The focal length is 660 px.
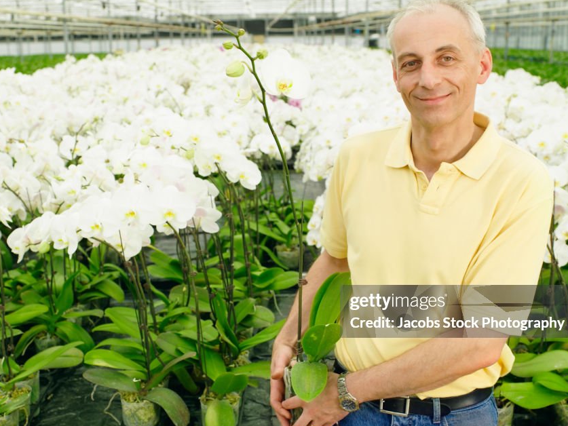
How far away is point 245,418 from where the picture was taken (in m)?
2.04

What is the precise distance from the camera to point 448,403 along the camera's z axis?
4.68ft

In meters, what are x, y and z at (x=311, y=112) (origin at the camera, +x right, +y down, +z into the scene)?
(0.15, -0.56, 3.68)

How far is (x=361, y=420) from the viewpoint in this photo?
1.48 metres

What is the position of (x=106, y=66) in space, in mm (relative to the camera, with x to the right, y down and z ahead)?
(-1854, -1524, 6917)

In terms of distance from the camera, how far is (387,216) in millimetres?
1455

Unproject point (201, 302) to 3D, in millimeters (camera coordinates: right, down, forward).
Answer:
(-292, 320, 2351)

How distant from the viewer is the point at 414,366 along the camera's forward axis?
52.8 inches

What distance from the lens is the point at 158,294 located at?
2.28 meters

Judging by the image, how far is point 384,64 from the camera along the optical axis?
7.45 m

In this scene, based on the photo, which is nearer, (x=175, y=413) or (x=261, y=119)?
(x=175, y=413)

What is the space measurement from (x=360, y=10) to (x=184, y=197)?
35.1 m

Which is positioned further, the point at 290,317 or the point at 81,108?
the point at 81,108

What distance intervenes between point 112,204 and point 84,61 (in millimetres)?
6540

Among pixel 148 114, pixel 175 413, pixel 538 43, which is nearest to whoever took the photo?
pixel 175 413

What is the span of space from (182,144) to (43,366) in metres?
0.77

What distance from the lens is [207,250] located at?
297cm

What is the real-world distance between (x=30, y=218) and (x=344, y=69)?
457 centimetres

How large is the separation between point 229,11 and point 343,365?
3748cm

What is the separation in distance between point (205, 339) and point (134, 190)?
0.65 m

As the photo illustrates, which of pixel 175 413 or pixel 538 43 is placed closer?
pixel 175 413

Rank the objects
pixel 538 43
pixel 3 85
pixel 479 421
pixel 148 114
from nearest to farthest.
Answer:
pixel 479 421 → pixel 148 114 → pixel 3 85 → pixel 538 43

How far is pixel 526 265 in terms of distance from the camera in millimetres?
1311
